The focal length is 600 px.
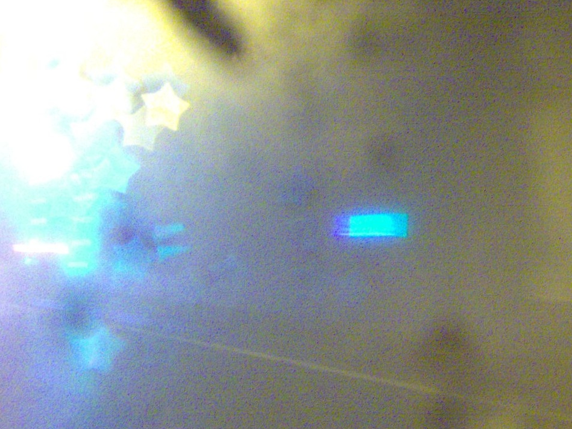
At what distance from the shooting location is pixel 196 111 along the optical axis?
10.6 meters

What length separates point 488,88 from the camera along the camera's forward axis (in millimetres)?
6627

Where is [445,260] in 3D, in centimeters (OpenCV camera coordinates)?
(191, 54, 707)

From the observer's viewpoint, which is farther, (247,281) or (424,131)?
(247,281)

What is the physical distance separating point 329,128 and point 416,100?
151cm

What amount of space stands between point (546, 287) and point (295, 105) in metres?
4.48

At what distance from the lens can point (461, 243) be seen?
22.7 ft

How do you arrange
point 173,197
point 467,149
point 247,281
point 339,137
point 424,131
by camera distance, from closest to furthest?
1. point 467,149
2. point 424,131
3. point 339,137
4. point 247,281
5. point 173,197

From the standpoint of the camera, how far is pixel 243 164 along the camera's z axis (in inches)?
389

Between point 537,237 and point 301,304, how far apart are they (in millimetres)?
3599

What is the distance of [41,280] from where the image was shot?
7081 millimetres

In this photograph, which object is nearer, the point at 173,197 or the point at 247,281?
the point at 247,281

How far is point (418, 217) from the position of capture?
7411 mm

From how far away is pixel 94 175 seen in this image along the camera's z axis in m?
13.7

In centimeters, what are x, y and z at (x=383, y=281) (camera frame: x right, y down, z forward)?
(126, 83, 765)

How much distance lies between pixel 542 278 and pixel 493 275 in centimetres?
59

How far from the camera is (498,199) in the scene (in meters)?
6.61

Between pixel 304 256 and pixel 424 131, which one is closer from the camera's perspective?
pixel 424 131

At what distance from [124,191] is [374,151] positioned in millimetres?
6681

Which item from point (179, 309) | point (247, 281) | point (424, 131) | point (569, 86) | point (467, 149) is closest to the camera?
point (569, 86)

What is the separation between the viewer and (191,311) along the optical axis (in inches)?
403

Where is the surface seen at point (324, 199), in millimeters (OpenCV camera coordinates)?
(562, -216, 8578)

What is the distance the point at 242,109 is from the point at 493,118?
440cm
